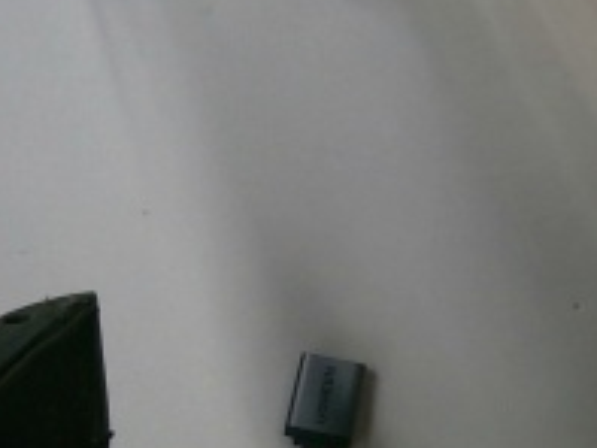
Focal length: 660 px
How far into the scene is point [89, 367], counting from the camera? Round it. Approximately 9 cm.
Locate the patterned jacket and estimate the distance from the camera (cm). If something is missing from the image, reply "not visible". not visible
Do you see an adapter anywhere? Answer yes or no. Yes.
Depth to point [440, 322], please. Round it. Approximately 15 cm.
